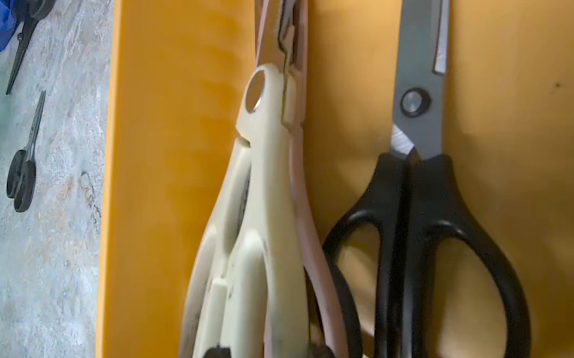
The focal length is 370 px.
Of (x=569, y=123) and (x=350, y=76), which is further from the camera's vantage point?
(x=350, y=76)

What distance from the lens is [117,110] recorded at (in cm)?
12.7

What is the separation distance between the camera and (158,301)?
0.460ft

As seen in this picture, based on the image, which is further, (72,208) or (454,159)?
(72,208)

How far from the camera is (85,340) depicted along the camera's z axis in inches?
10.68

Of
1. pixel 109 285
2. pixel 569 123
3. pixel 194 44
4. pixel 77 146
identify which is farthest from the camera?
pixel 77 146

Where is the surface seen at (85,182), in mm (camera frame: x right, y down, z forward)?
(-157, 2, 276)

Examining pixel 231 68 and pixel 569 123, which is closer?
pixel 569 123

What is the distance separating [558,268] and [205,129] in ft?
0.408

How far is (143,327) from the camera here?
13.6cm

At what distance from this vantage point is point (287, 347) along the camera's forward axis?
0.087 metres

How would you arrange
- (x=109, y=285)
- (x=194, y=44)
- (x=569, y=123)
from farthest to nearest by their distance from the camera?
(x=194, y=44) > (x=109, y=285) > (x=569, y=123)

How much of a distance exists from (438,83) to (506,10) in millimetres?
26

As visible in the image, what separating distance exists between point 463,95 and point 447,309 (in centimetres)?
6.2

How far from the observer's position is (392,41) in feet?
0.425

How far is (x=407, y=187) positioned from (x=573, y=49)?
5.4cm

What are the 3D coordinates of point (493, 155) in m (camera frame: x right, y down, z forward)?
(0.060, -0.007, 0.112)

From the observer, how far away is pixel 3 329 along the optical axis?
377mm

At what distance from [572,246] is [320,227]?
7.5cm

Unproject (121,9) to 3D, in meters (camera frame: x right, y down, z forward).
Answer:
(-0.061, -0.058, 0.127)

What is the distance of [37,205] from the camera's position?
32.9 centimetres

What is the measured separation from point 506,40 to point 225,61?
0.341 ft

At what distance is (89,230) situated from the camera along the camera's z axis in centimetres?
27.2
